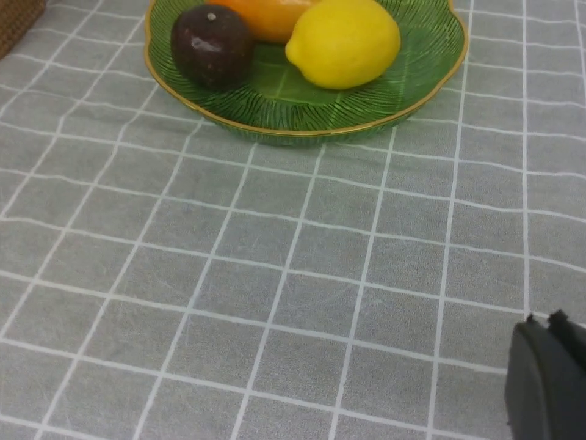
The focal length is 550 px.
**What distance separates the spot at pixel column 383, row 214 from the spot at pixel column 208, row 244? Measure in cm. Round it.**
12

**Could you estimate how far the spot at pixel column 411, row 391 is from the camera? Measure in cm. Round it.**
29

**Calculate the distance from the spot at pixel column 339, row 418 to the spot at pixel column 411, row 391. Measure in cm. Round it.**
4

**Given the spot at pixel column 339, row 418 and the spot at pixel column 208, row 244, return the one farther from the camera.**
spot at pixel column 208, row 244

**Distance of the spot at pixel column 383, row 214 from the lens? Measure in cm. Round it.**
37

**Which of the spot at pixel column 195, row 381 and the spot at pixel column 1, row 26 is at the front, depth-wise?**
spot at pixel column 195, row 381

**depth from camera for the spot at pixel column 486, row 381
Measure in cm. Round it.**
29

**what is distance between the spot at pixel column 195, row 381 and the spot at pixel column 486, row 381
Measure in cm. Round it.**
16

